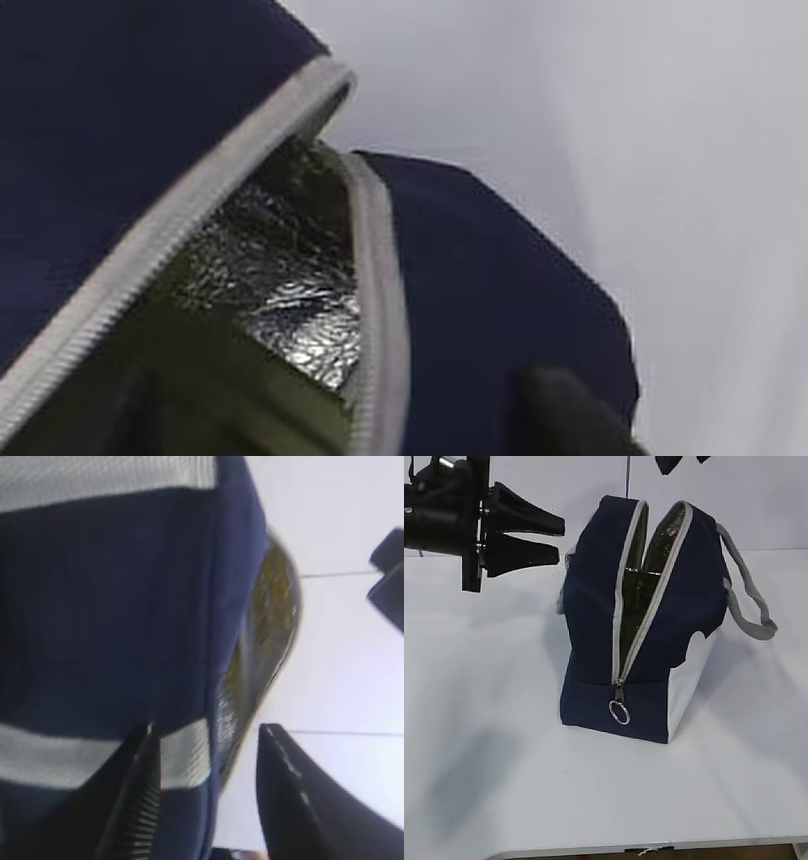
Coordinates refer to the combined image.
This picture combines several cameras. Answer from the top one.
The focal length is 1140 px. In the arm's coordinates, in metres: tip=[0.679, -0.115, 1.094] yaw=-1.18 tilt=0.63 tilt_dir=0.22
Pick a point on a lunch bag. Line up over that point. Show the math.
Lunch bag: at (9, 203)
Where the gripper would land: (220, 441)
Error right in the picture ≈ -0.042 m
Error up in the picture ≈ 0.038 m
Picture right, in the arm's axes = (cos(yaw), sin(yaw)) = (cos(-1.18), sin(-1.18)) = (0.381, -0.925)
Picture up, in the arm's axes = (-sin(yaw), cos(yaw)) = (0.925, 0.381)
Move = error right × picture right + error up × picture up = -0.042 × (0.381, -0.925) + 0.038 × (0.925, 0.381) = (0.019, 0.053) m
New position = tip + move = (0.679, -0.115) + (0.019, 0.053) = (0.698, -0.062) m
Length of the move = √(0.019² + 0.053²) = 0.056 m
Already lined up (within 0.02 m)? 0.056 ≥ 0.02, so no
